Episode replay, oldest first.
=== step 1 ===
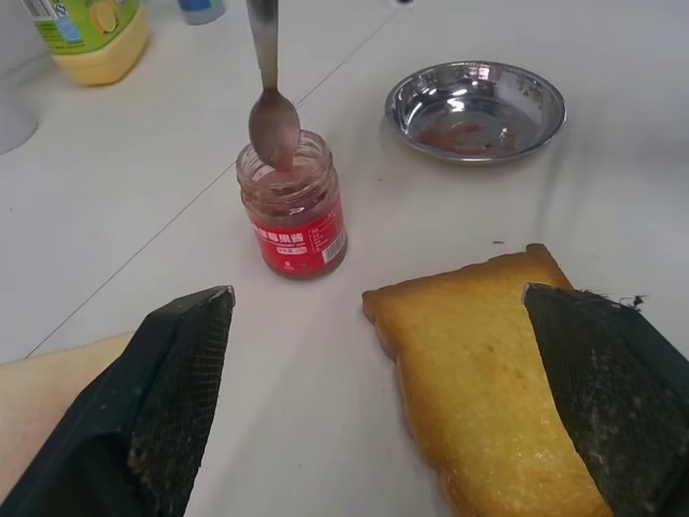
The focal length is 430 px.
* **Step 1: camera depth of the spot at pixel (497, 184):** 312 mm
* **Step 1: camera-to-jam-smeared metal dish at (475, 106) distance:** 369 mm
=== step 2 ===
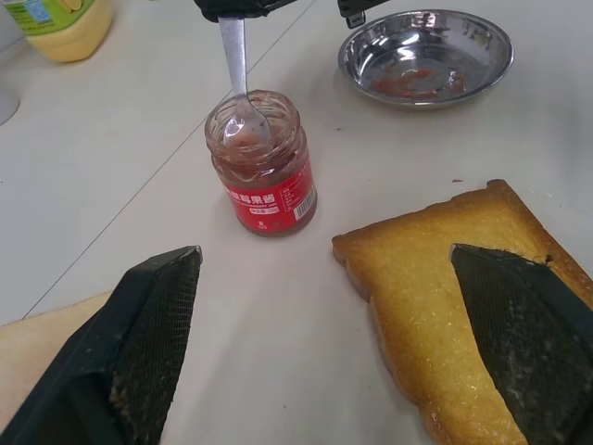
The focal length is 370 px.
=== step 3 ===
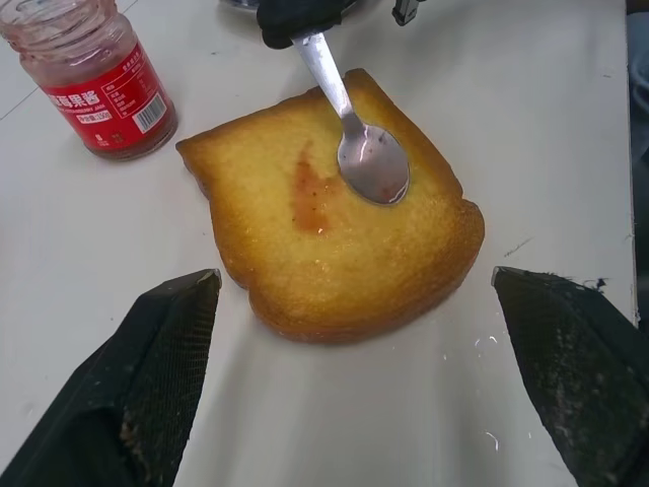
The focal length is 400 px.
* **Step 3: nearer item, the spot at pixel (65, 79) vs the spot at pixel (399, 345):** the spot at pixel (399, 345)
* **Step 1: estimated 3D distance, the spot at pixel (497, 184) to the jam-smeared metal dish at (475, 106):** 97 mm
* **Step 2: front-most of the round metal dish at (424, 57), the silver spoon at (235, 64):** the silver spoon
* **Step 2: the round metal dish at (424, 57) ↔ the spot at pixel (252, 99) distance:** 207 mm
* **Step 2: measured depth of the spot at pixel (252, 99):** 209 mm
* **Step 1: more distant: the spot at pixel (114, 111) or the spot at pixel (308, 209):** the spot at pixel (114, 111)
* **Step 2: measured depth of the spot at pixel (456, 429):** 150 mm
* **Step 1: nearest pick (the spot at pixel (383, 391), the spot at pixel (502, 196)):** the spot at pixel (383, 391)
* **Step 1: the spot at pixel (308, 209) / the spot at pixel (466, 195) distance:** 134 mm
